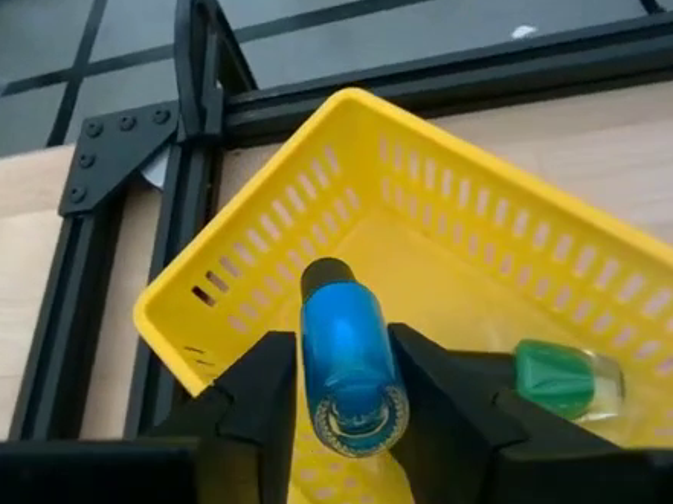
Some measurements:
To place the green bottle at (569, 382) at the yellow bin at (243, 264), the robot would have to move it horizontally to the left in the image.
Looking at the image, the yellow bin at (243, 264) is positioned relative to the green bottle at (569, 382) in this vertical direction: up.
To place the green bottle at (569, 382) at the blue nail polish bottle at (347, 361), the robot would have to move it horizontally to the left in the image.
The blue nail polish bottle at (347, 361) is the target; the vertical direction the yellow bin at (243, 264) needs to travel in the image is down.
